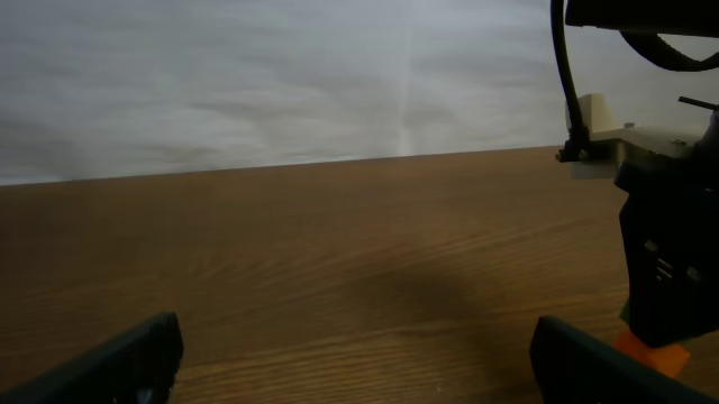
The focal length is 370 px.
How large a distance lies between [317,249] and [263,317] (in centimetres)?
11.2

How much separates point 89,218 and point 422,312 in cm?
44.2

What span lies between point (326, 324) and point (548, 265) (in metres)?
0.26

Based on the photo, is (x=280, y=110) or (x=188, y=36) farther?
(x=280, y=110)

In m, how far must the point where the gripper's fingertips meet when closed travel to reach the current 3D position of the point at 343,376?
0.21

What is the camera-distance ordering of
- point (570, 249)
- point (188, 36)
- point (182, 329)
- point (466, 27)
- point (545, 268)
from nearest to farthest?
point (182, 329) < point (545, 268) < point (570, 249) < point (188, 36) < point (466, 27)

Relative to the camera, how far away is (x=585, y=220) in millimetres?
493

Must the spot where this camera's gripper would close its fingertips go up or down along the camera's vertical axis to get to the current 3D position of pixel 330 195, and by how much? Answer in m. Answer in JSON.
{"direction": "up", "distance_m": 0.046}

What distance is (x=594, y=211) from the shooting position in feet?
1.69

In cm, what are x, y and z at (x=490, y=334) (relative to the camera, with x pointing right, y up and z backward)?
(12.2, -11.6, -31.8)

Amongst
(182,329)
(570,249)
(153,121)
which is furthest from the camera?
(153,121)

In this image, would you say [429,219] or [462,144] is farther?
[462,144]

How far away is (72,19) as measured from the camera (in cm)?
48.1

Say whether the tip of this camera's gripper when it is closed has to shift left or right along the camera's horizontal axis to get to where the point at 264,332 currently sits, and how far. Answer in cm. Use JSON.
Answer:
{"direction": "left", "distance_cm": 7.6}

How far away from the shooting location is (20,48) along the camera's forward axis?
48.4 centimetres

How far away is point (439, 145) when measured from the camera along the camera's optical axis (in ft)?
2.29

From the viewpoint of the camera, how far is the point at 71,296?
0.35 metres

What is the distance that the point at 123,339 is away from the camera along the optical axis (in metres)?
0.08

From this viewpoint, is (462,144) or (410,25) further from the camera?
(462,144)

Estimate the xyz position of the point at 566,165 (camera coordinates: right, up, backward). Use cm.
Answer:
(39.4, 6.9, -66.2)

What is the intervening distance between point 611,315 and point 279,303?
31.4cm

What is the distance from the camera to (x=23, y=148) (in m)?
0.54

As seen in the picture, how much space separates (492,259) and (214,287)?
0.995ft

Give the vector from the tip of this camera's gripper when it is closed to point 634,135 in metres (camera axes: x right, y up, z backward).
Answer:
(0.159, 0.074, -0.107)

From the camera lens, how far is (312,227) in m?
0.47

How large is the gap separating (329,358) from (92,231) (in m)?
0.35

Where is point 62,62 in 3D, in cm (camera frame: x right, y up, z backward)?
(-40.1, 19.6, -50.0)
